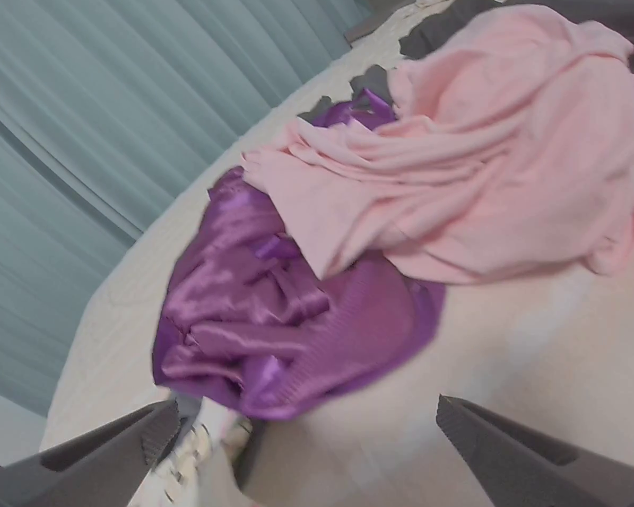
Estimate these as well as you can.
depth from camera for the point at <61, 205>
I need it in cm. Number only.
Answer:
91.9
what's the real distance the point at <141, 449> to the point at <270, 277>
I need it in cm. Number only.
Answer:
10.2
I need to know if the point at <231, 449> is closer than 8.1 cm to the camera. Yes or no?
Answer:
no
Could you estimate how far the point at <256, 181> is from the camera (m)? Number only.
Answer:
0.192
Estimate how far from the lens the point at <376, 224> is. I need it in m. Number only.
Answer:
0.121
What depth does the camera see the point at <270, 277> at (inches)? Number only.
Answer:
5.8
